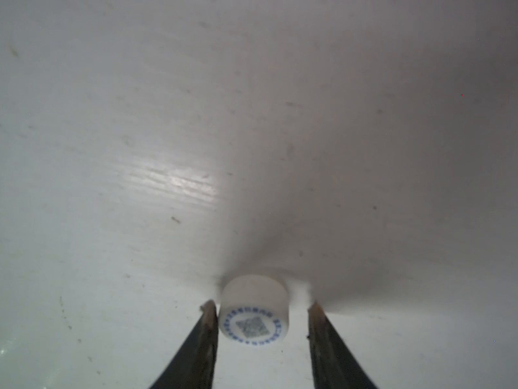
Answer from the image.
1. Can the hand, opened 0.05 m, get around the white cap?
Yes
